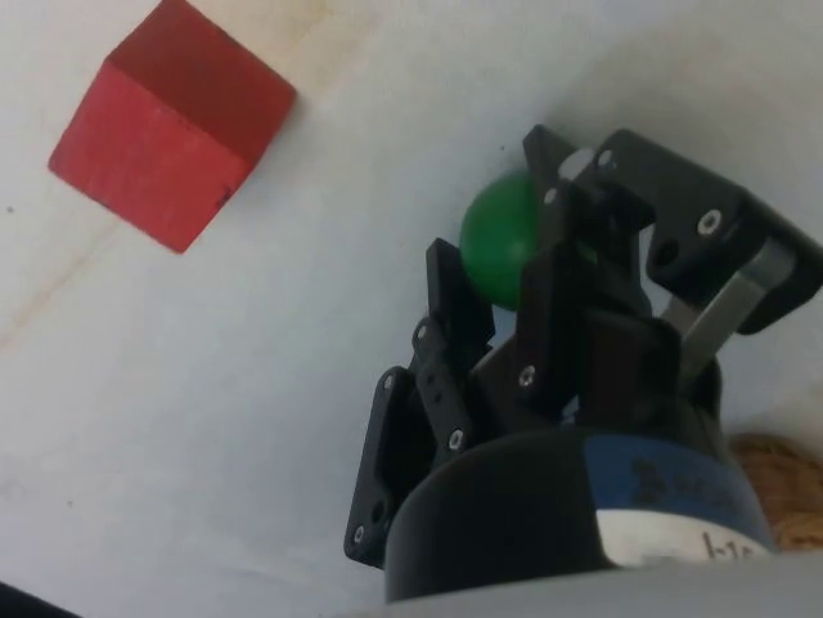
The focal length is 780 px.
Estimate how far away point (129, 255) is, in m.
0.331
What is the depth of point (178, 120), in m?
0.221
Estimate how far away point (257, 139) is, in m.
0.237
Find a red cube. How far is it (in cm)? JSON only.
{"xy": [181, 115], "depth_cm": 22.0}
